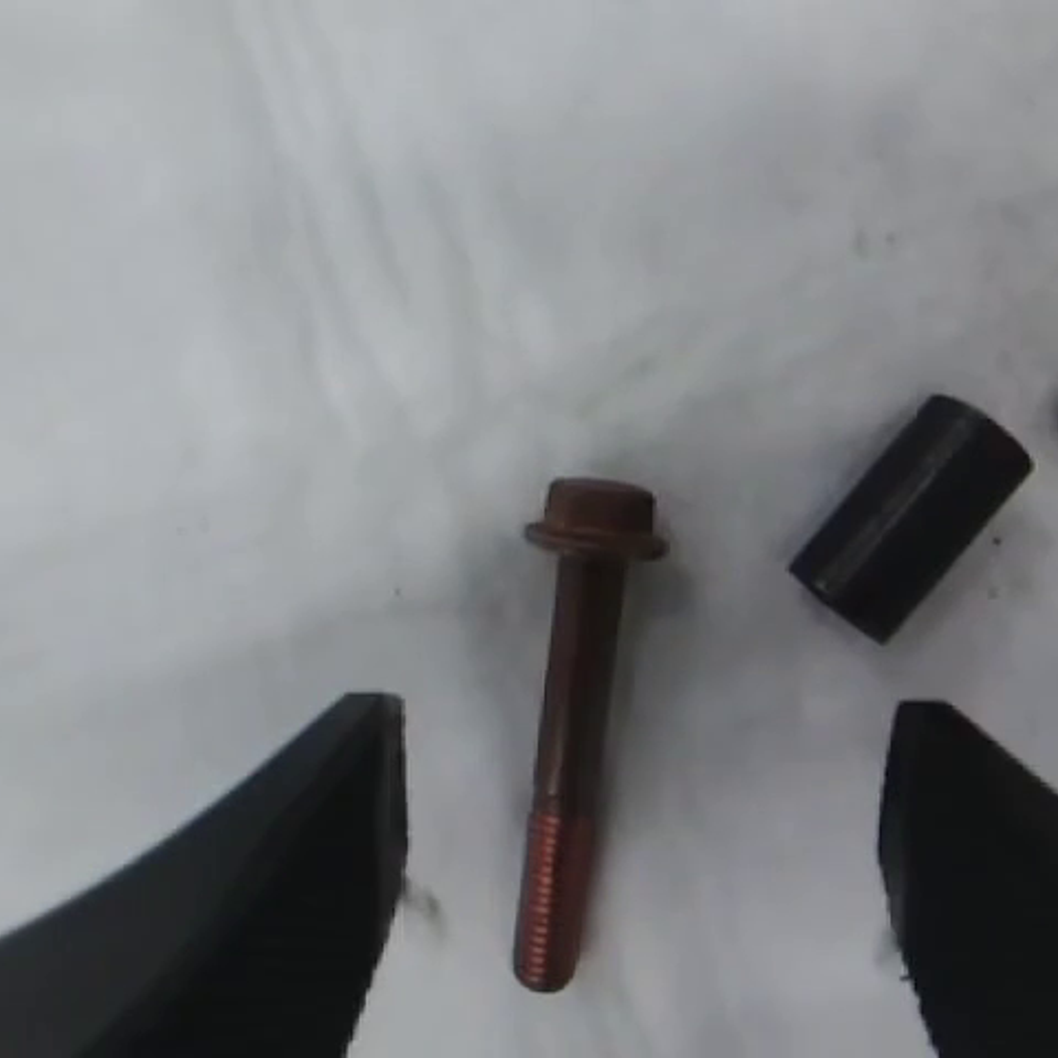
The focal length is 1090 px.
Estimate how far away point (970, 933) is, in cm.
9.5
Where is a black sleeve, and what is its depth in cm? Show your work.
Position in the image: (911, 516)
Opposite edges: (831, 610), (990, 421)
Apparent span = √((990 − 831)² + (610 − 421)²) = 247 px
Actual span ≈ 3.5 cm
Distance from the camera = focal length × actual span ÷ apparent span = 1090 × 3.5 ÷ 247 = 15.4 cm
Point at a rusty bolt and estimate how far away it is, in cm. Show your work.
Position in the image: (583, 750)
Opposite edges: (585, 934), (597, 480)
Apparent span = √((597 − 585)² + (934 − 480)²) = 454 px
Actual span ≈ 7.0 cm
Distance from the camera = focal length × actual span ÷ apparent span = 1090 × 7.0 ÷ 454 = 16.8 cm
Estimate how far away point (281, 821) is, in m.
0.087
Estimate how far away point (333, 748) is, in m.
0.099
